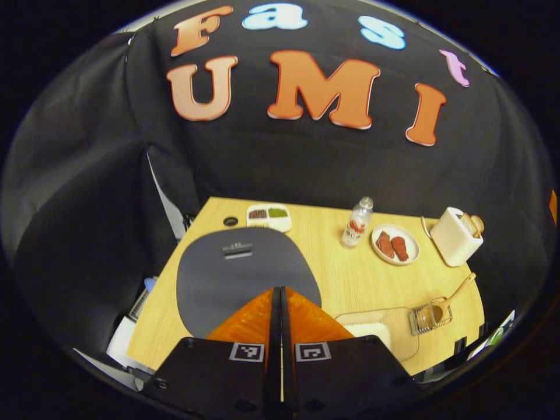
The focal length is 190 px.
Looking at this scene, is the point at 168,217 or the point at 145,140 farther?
the point at 168,217

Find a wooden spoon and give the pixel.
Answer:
(452, 294)

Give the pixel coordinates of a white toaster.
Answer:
(455, 237)

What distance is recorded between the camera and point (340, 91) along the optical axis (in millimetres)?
470

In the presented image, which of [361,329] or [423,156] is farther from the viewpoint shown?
[423,156]

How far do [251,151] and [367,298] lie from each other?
69.7 cm

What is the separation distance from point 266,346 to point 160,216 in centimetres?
118.3

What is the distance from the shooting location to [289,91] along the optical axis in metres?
0.501

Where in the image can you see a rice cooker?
(242, 271)

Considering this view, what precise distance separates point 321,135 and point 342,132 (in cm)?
7.6

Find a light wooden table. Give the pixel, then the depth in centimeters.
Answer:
(333,280), 49.2 centimeters

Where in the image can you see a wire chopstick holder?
[429,318]

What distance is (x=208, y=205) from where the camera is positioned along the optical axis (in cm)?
79.6

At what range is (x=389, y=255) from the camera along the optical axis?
54.8 cm

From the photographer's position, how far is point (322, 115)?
1.791 feet

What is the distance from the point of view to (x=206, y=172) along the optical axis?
2.624 feet

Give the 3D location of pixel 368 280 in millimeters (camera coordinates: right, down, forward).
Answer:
(268, 238, 481)

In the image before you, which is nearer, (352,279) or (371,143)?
(352,279)

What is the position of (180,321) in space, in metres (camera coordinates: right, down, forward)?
(-0.249, 0.318, 0.340)

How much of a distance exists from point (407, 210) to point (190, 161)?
106.7cm

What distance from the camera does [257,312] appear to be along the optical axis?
9.9 cm

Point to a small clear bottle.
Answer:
[357, 221]

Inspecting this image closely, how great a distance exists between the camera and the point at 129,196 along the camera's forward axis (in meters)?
0.702
